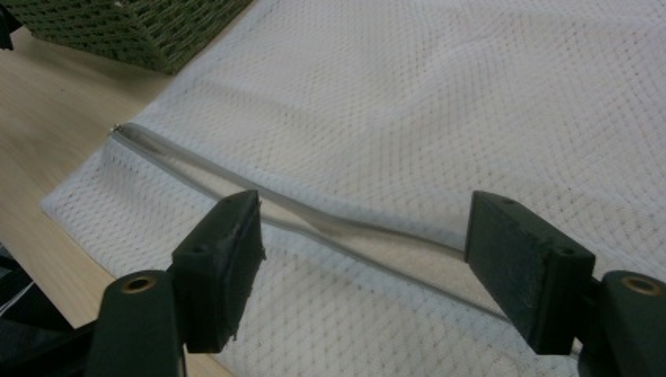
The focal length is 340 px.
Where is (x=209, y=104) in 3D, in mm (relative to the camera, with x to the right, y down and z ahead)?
(-98, -68, 273)

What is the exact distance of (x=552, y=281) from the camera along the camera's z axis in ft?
0.226

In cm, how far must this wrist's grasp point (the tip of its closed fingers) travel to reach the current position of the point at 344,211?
7.9

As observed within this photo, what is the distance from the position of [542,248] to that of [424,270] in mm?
97

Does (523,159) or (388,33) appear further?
(388,33)

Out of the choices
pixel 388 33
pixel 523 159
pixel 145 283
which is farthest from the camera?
pixel 388 33

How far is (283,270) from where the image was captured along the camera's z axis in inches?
7.11

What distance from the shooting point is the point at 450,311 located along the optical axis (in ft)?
0.497

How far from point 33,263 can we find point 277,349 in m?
0.193

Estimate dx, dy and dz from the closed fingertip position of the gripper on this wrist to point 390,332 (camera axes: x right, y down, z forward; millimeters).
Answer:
(18, 56, 41)

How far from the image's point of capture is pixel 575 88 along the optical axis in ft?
0.662

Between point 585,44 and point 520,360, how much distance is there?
0.658ft

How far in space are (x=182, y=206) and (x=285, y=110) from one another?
9.7 centimetres

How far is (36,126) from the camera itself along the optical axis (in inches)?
12.56

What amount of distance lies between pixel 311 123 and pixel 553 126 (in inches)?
5.76

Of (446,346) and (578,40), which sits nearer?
(446,346)

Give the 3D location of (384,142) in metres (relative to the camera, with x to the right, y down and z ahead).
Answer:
(0.033, -0.029, 0.212)

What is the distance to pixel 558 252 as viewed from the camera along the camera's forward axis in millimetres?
69

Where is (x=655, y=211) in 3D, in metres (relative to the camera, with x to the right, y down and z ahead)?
(0.147, 0.010, 0.153)

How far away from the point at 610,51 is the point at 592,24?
2.4 centimetres

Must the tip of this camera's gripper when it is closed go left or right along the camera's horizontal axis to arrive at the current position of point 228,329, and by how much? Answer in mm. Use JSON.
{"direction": "left", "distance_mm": 31}

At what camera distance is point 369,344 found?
0.153 m

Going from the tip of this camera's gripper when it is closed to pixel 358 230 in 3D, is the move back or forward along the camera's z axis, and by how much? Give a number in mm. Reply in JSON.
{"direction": "forward", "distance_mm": 71}

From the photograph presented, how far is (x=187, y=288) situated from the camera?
67 mm

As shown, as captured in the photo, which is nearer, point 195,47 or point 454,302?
point 454,302

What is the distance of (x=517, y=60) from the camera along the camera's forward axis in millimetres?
221

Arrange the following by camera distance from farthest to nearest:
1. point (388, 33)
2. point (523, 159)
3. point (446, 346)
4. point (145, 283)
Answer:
point (388, 33) > point (523, 159) > point (446, 346) > point (145, 283)
